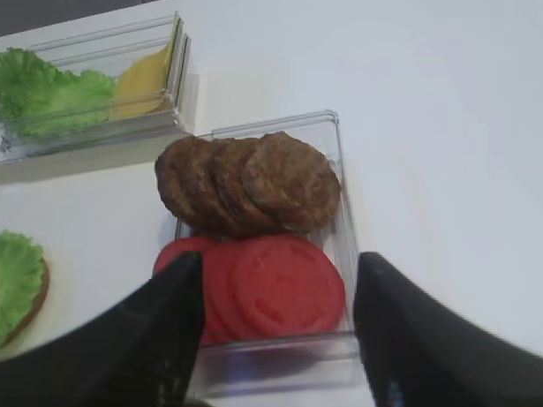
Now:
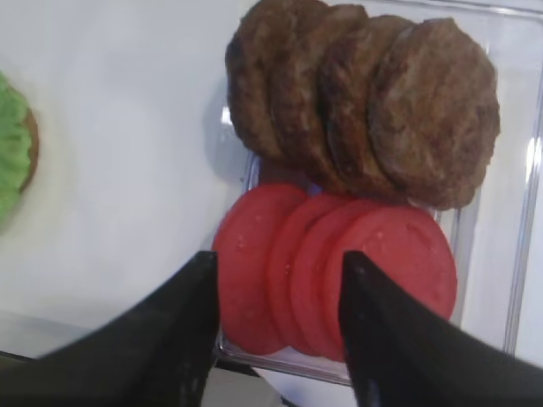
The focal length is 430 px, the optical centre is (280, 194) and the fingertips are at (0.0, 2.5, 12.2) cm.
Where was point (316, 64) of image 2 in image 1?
[206, 160]
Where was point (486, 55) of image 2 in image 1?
[314, 148]
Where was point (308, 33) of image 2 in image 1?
[199, 147]
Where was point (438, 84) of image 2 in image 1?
[283, 161]
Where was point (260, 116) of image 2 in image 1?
[176, 190]
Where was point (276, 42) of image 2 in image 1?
[183, 156]
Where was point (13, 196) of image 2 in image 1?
[27, 306]
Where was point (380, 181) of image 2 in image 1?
[258, 213]
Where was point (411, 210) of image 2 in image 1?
[292, 237]
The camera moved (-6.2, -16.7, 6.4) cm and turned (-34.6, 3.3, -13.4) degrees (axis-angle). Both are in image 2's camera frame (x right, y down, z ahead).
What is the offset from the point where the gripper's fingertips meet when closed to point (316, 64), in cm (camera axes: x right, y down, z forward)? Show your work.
Match in image 1: (206, 160)
Lens distortion: small
Without the rotation = (206, 160) rotated by (34.6, -3.3, 13.4) degrees = (204, -184)
Shift in y = -184 − 64 = -248 px
Pixels from centre = -184 − 194 = -378 px
Depth = (focal length × move down − pixels from centre × move ahead) ÷ shift = (430 × (-16.7) − (-378) × 6.4) ÷ (-248) = (-7181 − (-2419.2)) ÷ (-248) = -4761.8 ÷ (-248) = 19.2 cm
Right of the camera = (x − centre x) × depth ÷ focal length = (316 − 280) × 19.2 ÷ 430 = 1.6 cm
Down from the camera = (y − centre y) × depth ÷ focal length = (64 − 194) × 19.2 ÷ 430 = -5.8 cm
From the fingertips = (right, down, depth) − fingertips = (1.6, -5.8, 19.2) − (0.0, 2.5, 12.2) = (1.6, -8.3, 7.0) cm
If I closed now, would that point be between the fingertips? no
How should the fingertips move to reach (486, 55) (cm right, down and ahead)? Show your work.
Match in image 1: (314, 148)
Lens distortion: small
Without the rotation = (314, 148) rotated by (34.6, -3.3, 13.4) degrees = (345, -161)
Shift in y = -161 − 55 = -216 px
Pixels from centre = -161 − 194 = -355 px
Depth = (focal length × move down − pixels from centre × move ahead) ÷ shift = (430 × (-16.7) − (-355) × 6.4) ÷ (-216) = (-7181 − (-2272)) ÷ (-216) = -4909 ÷ (-216) = 22.7 cm
Right of the camera ≈ 10.7 cm
Down from the camera ≈ -7.3 cm
From the fingertips = (right, down, depth) − fingertips = (10.7, -7.3, 22.7) − (0.0, 2.5, 12.2) = (10.7, -9.8, 10.5) cm
If I closed now, would that point be between the fingertips? no
